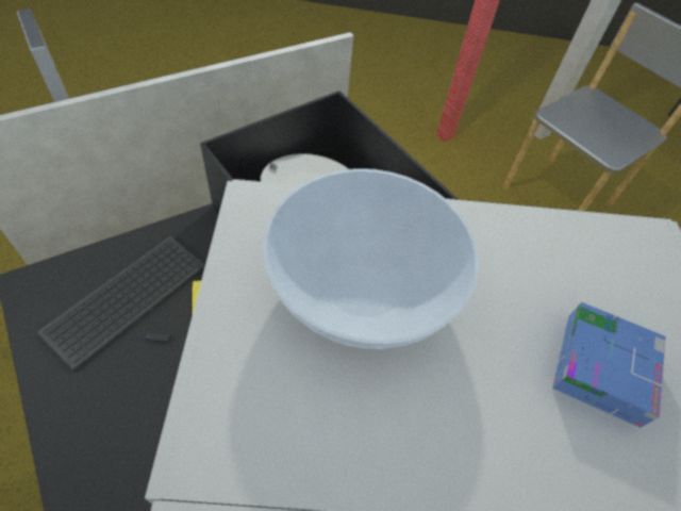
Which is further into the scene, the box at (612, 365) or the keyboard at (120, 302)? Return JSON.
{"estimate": "keyboard"}

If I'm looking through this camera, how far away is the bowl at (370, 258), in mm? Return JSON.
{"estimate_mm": 492}

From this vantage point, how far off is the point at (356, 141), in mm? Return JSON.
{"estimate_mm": 1330}

